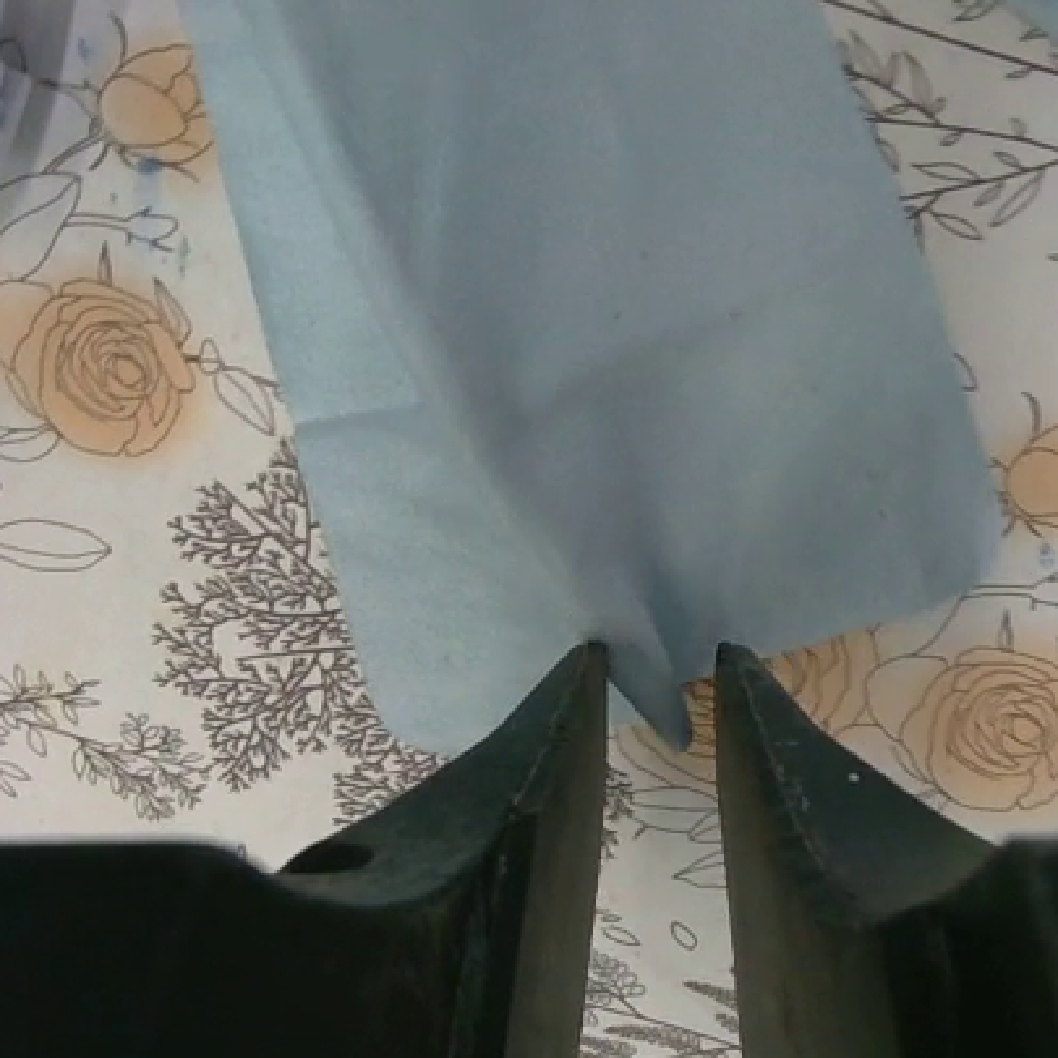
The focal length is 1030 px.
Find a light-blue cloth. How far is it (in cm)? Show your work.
Position in the image: (599, 312)
Endpoints: (277, 363), (892, 192)
Span in pixels = √((892 - 277)² + (363 - 192)²) = 638 px
Real span ≈ 9.2 cm
Depth = focal length · real span / span in pixels = 1030 · 9.2 / 638 = 14.9 cm
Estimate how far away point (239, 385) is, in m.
0.154
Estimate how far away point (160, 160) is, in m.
0.148
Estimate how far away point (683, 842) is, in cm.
16.3
